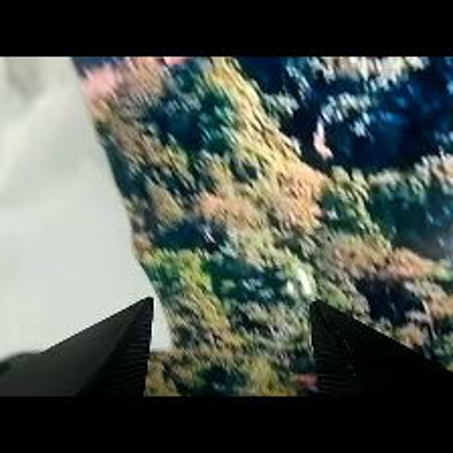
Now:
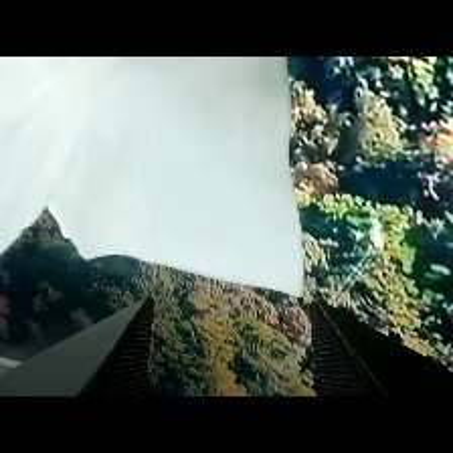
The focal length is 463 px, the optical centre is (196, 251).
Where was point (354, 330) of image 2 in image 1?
on the gripper
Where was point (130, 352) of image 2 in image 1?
on the gripper
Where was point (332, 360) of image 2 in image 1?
on the gripper
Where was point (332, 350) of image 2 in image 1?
on the gripper
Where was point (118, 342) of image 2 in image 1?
on the gripper
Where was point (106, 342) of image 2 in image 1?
on the gripper
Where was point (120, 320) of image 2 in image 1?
on the gripper
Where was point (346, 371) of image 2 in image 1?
on the gripper
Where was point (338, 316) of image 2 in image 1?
on the gripper
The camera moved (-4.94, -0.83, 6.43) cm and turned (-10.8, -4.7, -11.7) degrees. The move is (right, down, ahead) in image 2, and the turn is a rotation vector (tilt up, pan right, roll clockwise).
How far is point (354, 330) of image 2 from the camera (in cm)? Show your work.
Same point in image 1: it moves with the camera, so can't triangulate
Depth ≈ 14.4 cm
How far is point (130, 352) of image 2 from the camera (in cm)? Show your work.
Same point in image 1: it moves with the camera, so can't triangulate
Depth ≈ 14.4 cm
